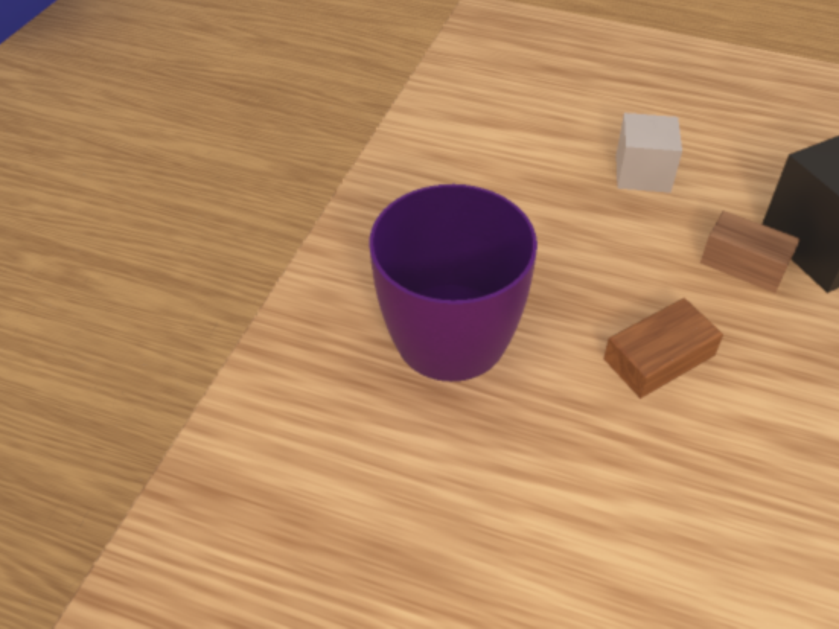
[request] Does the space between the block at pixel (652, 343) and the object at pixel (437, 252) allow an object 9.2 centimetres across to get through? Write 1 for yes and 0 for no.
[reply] 0
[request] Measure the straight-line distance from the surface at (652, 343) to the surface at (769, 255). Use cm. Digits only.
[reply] 9.5
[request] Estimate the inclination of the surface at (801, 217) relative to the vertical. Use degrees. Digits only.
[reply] 0
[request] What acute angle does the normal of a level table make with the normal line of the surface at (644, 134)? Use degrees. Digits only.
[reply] 0
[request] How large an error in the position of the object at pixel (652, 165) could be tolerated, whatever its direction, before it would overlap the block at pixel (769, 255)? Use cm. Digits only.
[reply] 4.5
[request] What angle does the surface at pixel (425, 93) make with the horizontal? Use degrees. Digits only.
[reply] 0
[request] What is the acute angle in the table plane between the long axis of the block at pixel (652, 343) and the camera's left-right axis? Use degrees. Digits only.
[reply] 31
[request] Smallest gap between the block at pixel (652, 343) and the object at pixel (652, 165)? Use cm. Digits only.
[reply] 10.6
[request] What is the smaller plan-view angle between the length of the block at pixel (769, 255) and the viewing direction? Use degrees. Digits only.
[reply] 57
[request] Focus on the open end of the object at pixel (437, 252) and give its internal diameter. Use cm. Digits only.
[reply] 7.6
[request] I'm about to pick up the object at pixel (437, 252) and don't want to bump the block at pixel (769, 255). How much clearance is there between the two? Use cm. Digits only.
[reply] 11.8
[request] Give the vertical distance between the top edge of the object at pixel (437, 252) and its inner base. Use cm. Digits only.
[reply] 6.6
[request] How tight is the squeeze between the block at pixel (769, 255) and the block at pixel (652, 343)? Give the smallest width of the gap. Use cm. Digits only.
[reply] 4.7
